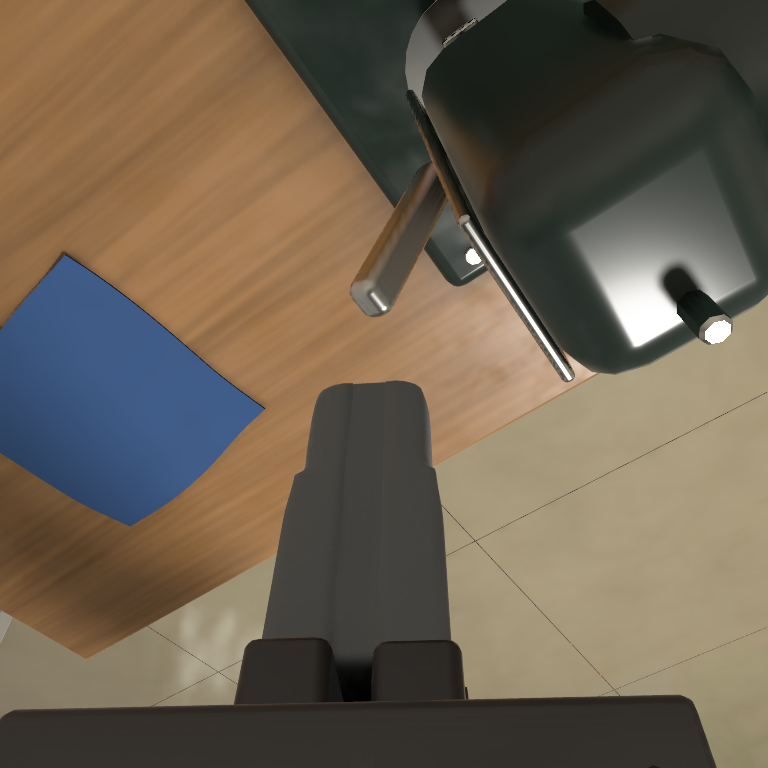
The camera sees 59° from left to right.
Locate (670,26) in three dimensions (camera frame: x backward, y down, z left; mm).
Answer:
(-116, -61, -49)

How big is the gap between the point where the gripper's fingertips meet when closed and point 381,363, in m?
0.27

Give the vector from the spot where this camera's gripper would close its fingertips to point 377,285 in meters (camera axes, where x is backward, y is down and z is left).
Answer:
(-0.014, -0.027, -0.001)

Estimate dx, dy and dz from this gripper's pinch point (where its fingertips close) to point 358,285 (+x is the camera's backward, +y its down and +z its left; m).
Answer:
(-0.014, -0.027, 0.004)

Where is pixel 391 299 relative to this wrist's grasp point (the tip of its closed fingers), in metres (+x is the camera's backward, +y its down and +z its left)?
(-0.016, -0.024, -0.004)

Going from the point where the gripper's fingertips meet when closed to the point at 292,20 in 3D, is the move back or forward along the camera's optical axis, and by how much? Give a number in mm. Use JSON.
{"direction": "forward", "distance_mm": 147}

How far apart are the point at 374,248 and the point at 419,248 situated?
0.038ft

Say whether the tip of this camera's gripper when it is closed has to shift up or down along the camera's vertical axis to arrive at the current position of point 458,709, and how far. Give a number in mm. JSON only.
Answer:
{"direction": "down", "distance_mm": 25}

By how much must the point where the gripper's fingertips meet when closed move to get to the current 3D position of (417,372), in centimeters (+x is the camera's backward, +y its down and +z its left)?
(-27.4, -1.3, -2.2)

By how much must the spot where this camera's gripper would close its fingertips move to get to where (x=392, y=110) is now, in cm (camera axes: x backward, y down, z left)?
(-16.9, -12.6, -0.6)

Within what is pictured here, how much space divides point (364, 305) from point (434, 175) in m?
0.04

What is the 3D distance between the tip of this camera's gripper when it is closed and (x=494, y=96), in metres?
0.07

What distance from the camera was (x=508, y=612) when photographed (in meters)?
1.75

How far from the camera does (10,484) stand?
0.43 meters

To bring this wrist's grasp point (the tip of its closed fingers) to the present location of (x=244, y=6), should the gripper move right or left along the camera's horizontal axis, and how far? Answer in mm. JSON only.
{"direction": "left", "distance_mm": 58}

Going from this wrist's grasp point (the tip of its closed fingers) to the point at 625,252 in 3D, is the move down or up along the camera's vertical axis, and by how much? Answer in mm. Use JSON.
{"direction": "up", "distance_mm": 28}

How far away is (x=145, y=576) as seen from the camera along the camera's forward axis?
0.49 metres

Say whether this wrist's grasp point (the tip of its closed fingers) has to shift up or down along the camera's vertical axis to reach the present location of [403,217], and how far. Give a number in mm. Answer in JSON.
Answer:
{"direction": "up", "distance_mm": 44}

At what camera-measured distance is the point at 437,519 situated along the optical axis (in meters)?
0.10
